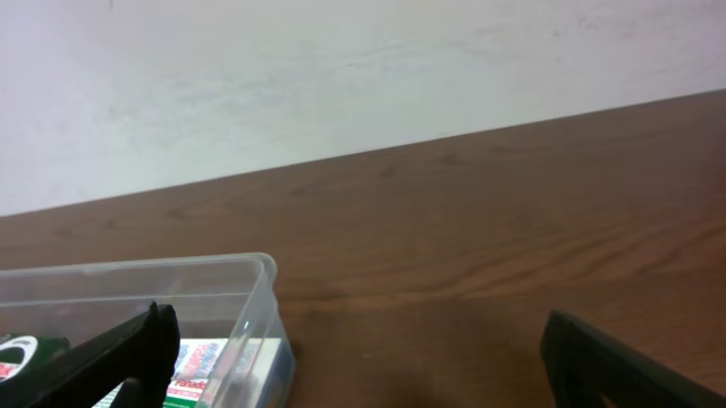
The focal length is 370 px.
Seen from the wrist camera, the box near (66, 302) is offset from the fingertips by twenty-five centimetres left.
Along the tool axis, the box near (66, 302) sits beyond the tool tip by seventeen centimetres.
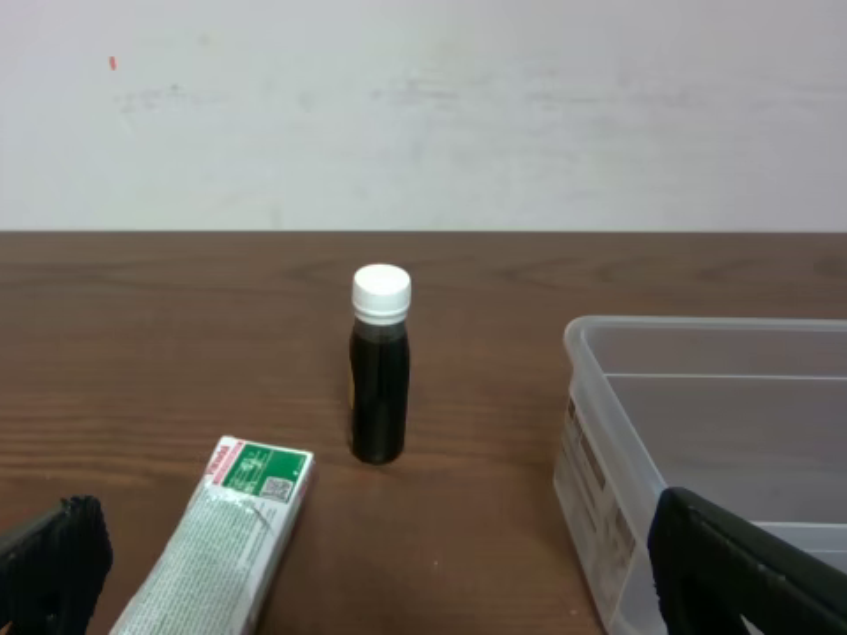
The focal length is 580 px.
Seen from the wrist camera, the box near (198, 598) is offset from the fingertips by seven centimetres left.
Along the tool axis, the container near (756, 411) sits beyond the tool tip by eighteen centimetres.
